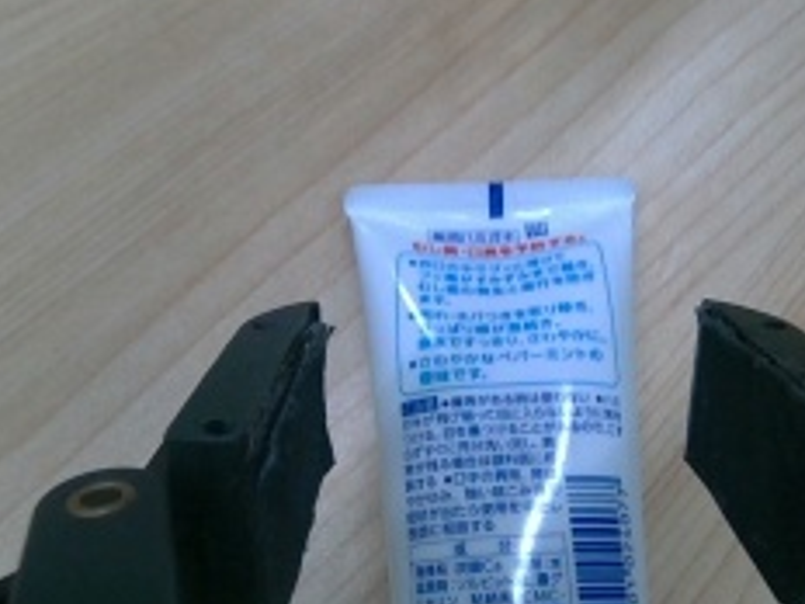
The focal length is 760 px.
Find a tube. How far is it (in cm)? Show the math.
Pixel: (501, 421)
Endpoints: (383, 463), (633, 453)
Size in the image = √((633 − 383)² + (463 − 453)²) = 250 px
True size ≈ 4.5 cm
Depth = focal length × true size ÷ size in the image = 760 × 4.5 ÷ 250 = 13.7 cm
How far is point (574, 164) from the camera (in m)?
0.172
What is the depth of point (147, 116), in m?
0.178
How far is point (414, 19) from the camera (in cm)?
18.3
